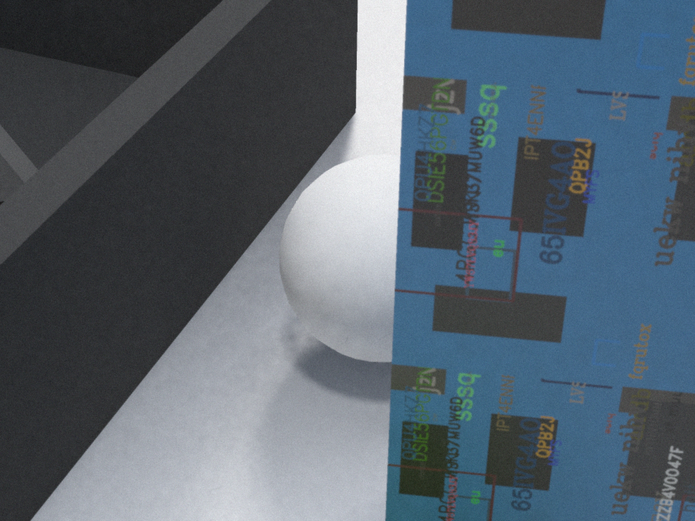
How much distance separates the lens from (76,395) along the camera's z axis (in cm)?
35.6

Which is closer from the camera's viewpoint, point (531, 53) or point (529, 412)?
point (531, 53)

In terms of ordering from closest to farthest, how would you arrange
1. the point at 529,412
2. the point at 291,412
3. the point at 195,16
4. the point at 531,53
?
the point at 531,53
the point at 529,412
the point at 291,412
the point at 195,16

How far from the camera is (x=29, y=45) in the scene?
21.04 inches

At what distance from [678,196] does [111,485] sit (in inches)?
7.42

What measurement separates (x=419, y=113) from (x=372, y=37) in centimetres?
34.5

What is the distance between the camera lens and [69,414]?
0.35 meters

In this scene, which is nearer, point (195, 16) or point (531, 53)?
point (531, 53)

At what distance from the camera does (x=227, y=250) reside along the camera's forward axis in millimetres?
427

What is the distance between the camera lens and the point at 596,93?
0.699ft

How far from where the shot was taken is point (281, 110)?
0.44 metres

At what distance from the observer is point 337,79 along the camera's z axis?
48.4cm

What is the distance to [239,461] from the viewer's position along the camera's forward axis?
366 millimetres

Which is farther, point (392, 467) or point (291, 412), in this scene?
point (291, 412)

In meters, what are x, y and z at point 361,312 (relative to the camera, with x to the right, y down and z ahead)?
(0.004, 0.013, 0.366)

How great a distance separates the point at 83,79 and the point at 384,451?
21.9cm

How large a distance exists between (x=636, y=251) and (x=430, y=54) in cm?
4.8

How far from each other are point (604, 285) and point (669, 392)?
0.03 m

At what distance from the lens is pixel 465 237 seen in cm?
23.2

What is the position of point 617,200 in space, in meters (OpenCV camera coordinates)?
(0.043, -0.010, 0.224)

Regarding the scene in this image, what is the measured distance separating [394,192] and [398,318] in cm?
12.7

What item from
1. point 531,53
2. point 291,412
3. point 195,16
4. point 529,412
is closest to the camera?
point 531,53

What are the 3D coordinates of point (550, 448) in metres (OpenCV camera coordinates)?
(0.037, 0.034, 0.256)
